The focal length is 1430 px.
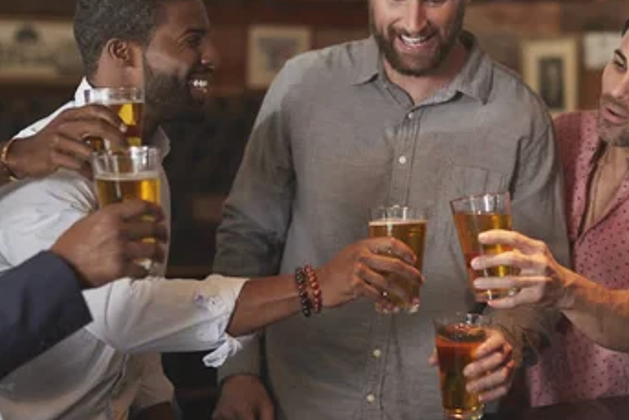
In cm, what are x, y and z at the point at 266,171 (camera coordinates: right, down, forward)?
(-10, -8, 303)

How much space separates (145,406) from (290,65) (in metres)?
0.82

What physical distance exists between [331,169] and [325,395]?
1.54 feet

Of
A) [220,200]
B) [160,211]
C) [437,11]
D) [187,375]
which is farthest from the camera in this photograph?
[220,200]

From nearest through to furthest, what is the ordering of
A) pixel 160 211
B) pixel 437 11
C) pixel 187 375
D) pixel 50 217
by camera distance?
pixel 160 211 → pixel 50 217 → pixel 437 11 → pixel 187 375

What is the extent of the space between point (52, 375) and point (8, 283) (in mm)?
669

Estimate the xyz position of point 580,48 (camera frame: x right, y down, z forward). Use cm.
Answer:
(124, -76, 663)

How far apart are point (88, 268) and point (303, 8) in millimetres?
6351

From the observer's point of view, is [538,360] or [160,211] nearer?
[160,211]

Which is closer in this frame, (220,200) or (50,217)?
(50,217)

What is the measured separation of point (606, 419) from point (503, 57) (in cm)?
450

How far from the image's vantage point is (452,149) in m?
2.96

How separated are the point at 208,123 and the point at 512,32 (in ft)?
5.20

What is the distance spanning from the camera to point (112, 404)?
2551mm

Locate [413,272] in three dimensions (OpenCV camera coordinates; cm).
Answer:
(17, 11, 243)

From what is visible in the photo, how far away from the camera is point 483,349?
95.2 inches

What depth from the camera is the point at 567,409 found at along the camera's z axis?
2591 mm

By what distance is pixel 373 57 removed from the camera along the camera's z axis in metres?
3.00

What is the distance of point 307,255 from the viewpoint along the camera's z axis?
9.80 feet

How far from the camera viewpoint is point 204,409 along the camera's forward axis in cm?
400

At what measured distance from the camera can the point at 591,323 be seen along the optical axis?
254cm

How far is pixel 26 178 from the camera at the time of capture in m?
2.36

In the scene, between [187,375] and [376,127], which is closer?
[376,127]
